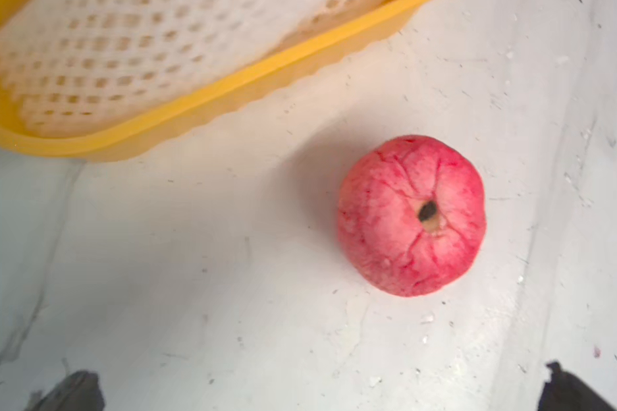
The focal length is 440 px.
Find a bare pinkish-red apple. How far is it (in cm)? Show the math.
Location: (411, 191)
Edges: (347, 257), (478, 174)
Span in pixels = √((478 − 347)² + (257 − 174)²) = 155 px
Physical span ≈ 6.5 cm
Distance from the camera = focal length × physical span / span in pixels = 440 × 6.5 / 155 = 18.5 cm
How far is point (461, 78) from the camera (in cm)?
26.9
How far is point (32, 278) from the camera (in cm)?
20.6
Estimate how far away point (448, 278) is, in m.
0.184
